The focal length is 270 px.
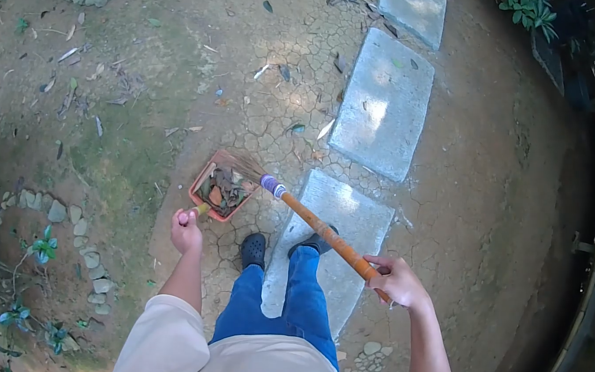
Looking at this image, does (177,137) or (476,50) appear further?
(476,50)

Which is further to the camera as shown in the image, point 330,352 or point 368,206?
point 368,206

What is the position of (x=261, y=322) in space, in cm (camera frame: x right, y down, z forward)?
(-8.1, 31.8, 57.4)

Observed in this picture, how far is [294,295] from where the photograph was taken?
84.1cm

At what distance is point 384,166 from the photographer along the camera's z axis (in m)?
1.44

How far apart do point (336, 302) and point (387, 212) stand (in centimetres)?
56.7

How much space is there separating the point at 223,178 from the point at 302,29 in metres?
0.97

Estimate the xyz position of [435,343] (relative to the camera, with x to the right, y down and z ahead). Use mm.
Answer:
(242, 260, 360)

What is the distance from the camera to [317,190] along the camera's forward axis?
134.8cm

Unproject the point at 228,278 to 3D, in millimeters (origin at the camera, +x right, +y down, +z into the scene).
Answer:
(-345, 467, 1294)

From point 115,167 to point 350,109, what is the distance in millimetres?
1270

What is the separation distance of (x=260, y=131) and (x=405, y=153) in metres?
0.81

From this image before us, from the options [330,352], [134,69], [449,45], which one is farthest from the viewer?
[449,45]

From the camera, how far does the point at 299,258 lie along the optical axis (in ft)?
3.87

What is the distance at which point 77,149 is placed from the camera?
1.11 metres

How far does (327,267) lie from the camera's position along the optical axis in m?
1.36

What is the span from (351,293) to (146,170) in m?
1.26

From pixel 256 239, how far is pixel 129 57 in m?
1.23

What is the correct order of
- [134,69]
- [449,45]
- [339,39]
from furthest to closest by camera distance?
[449,45] > [339,39] > [134,69]

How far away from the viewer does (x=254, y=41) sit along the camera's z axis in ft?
4.37

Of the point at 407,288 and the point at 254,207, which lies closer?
the point at 407,288

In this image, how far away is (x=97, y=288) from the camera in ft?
3.60

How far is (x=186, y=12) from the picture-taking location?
120.8cm
